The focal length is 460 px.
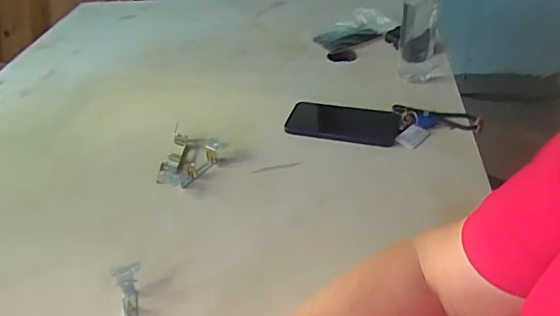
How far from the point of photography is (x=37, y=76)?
88.7 cm

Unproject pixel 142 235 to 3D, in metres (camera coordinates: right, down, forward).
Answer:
(-0.165, 0.093, 0.560)

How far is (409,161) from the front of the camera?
656mm

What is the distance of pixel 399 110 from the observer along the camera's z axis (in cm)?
72.4

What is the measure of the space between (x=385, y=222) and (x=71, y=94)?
2.122 feet

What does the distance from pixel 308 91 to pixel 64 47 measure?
557 mm

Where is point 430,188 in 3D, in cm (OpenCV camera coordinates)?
(20.5, 4.1, 63.2)

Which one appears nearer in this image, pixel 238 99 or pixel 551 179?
pixel 551 179

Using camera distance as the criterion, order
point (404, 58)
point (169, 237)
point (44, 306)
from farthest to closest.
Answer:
point (404, 58) > point (169, 237) > point (44, 306)

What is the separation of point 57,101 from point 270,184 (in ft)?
1.69

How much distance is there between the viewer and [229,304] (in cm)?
50.2

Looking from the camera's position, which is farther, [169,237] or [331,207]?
[331,207]

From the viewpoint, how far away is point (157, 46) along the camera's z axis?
91.9 cm

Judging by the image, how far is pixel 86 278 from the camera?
50.9cm

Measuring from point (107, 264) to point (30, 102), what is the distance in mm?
527

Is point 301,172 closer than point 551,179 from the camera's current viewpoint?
No

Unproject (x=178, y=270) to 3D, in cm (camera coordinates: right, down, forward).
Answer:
(-11.9, 13.1, 54.1)

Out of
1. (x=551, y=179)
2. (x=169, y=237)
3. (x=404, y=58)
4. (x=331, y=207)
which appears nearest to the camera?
(x=551, y=179)

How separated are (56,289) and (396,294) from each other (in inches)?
14.19

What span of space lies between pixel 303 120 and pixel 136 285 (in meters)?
0.35

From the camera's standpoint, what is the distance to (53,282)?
51.1cm

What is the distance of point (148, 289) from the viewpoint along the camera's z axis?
0.51 m

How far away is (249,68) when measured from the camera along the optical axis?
0.96 meters
